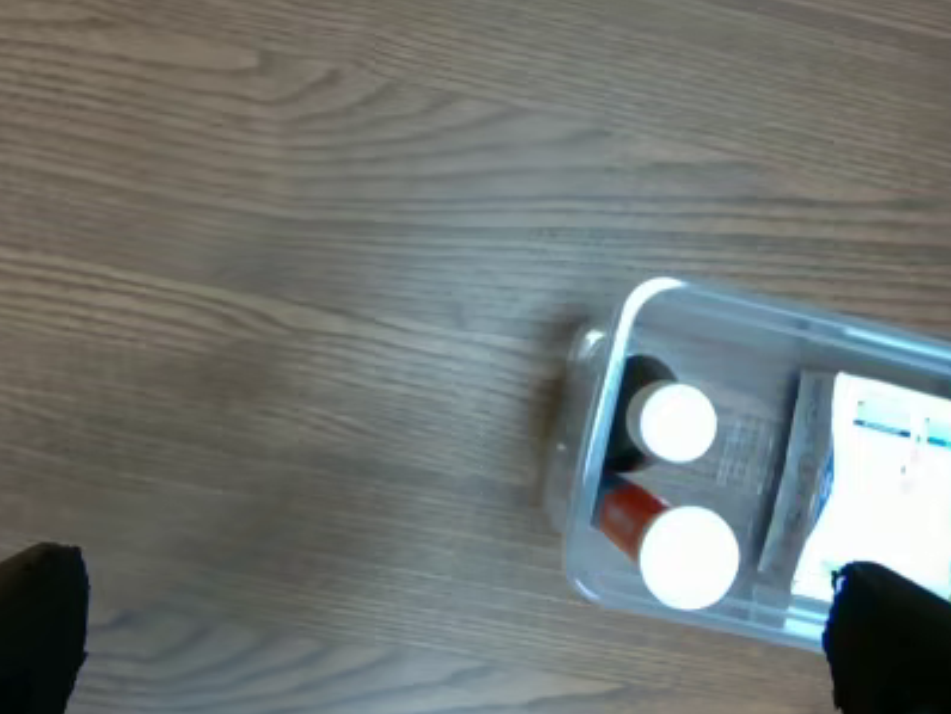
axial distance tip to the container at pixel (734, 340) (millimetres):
294
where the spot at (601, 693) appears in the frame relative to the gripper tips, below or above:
below
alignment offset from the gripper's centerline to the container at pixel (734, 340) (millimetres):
148 to the right and 121 down
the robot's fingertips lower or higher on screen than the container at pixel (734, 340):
lower
